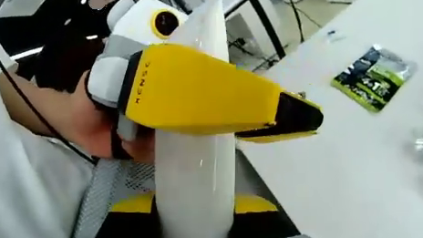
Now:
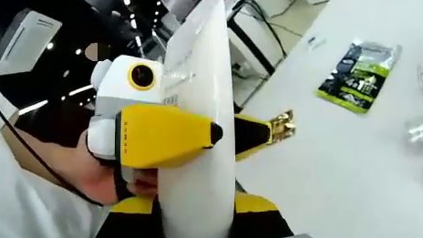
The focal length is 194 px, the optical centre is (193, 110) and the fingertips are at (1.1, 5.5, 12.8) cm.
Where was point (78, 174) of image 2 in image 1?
[71, 123]
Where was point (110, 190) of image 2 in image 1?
[105, 146]
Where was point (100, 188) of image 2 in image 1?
[94, 141]
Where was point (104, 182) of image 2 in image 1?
[99, 136]
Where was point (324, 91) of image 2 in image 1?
[339, 82]
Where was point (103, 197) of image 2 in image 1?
[96, 152]
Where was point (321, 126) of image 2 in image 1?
[332, 114]
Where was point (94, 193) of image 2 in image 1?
[86, 146]
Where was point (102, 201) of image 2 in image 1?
[95, 156]
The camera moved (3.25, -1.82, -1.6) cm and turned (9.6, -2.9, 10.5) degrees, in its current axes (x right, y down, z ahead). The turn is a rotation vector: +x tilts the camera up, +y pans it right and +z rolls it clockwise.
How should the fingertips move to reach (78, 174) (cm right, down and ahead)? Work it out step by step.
Match in image 1: (71, 123)
Lens distortion: too large to triangulate
Estimated depth ≈ 18.8 cm
Right of the camera ≈ -13.4 cm
Down from the camera ≈ 7.4 cm
Offset = (right, down, depth) - fingertips = (-13.4, 7.4, 18.8) - (1.1, 5.5, 12.8) = (-14.5, 1.9, 6.0) cm
Between the fingers? no
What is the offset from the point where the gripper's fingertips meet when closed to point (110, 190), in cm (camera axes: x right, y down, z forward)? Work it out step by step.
Match in image 1: (105, 146)
Lens distortion: too large to triangulate
Estimated depth ≈ 19.1 cm
Right of the camera ≈ -9.4 cm
Down from the camera ≈ 9.0 cm
Offset = (right, down, depth) - fingertips = (-9.4, 9.0, 19.1) - (1.1, 5.5, 12.8) = (-10.5, 3.5, 6.3) cm
Between the fingers? no
